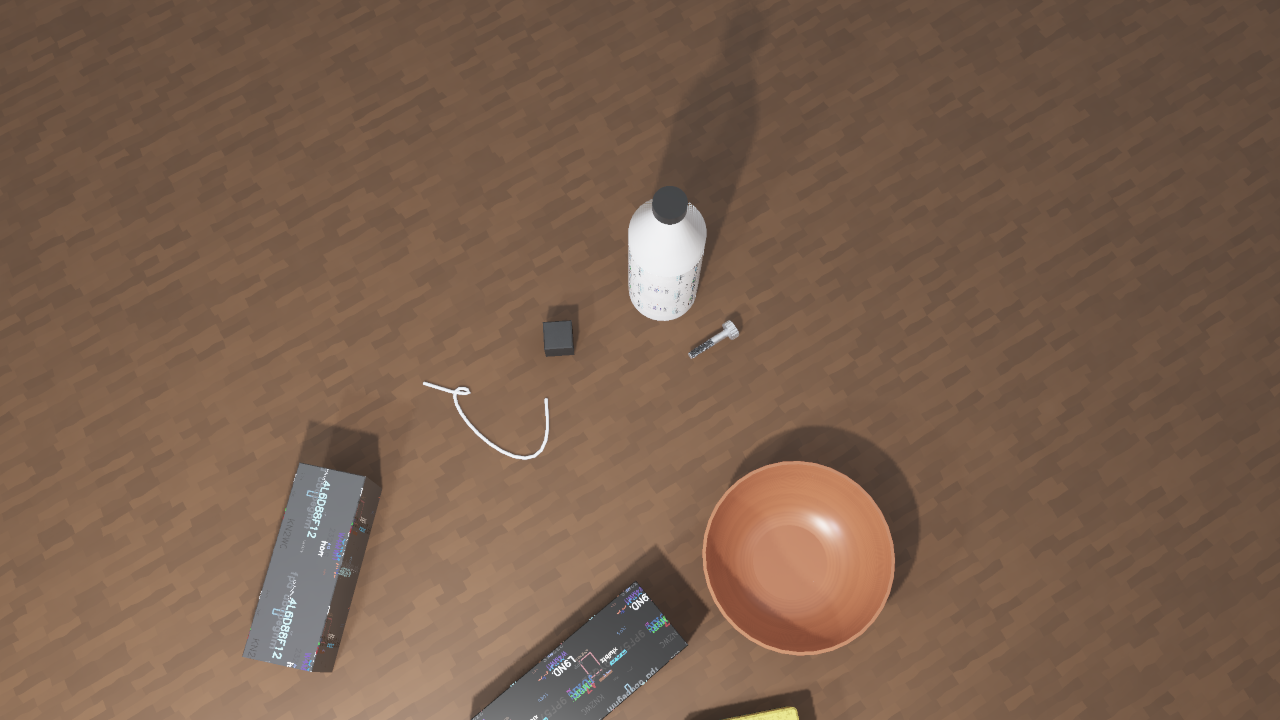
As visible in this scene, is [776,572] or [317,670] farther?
[776,572]

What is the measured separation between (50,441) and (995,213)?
0.981m

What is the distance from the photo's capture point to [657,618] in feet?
3.281

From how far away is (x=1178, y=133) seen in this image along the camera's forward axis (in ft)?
3.964

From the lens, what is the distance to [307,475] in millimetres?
1027

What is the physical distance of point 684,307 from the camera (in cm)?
112.7

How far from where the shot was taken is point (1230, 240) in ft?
3.856

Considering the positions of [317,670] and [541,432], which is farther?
[541,432]

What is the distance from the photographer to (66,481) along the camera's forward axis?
1097 millimetres

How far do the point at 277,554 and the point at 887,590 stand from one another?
547mm

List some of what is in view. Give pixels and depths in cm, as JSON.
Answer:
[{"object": "box", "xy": [313, 569], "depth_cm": 100.5}, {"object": "bottle", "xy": [665, 254], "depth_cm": 98.8}]

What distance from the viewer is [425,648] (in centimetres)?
105.7

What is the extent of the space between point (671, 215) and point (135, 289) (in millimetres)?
581

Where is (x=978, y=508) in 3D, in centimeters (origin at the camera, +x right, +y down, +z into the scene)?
(32.9, 14.4, 109.7)

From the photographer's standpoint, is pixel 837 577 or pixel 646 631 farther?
pixel 837 577

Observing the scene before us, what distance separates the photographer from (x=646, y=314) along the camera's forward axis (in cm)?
114.0

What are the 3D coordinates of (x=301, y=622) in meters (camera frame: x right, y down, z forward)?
(-0.298, 0.231, 0.992)

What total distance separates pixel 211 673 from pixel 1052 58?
106.6 centimetres
